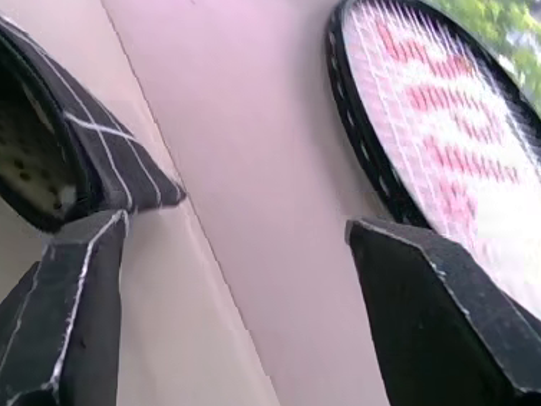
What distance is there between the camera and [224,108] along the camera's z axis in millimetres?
334

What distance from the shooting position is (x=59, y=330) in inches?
2.45

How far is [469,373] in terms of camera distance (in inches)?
2.76

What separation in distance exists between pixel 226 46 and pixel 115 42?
0.080 metres

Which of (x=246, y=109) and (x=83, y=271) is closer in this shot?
(x=83, y=271)

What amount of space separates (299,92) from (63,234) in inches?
12.39

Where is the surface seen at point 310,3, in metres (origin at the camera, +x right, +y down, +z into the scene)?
(0.032, -0.162, 0.457)

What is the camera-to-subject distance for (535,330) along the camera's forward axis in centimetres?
7.1

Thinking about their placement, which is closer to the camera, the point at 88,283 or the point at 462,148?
the point at 88,283

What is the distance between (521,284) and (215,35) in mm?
248

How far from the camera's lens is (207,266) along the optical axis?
264 mm

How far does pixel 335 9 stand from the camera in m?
0.448

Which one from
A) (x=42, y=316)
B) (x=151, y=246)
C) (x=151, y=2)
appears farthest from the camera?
(x=151, y=2)

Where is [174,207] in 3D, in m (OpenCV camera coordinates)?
(-0.045, 0.002, 0.264)

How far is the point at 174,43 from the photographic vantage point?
342 mm

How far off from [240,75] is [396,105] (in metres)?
0.117

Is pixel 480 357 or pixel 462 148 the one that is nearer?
pixel 480 357

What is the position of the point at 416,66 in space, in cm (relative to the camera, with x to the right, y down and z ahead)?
(11.4, -10.8, 45.7)

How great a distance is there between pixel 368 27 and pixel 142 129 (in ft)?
0.763

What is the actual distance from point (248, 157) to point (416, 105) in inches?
6.29

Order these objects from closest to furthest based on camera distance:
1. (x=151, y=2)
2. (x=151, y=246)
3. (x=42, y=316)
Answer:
(x=42, y=316), (x=151, y=246), (x=151, y=2)

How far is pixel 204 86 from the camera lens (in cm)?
33.5

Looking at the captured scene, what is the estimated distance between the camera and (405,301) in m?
0.085
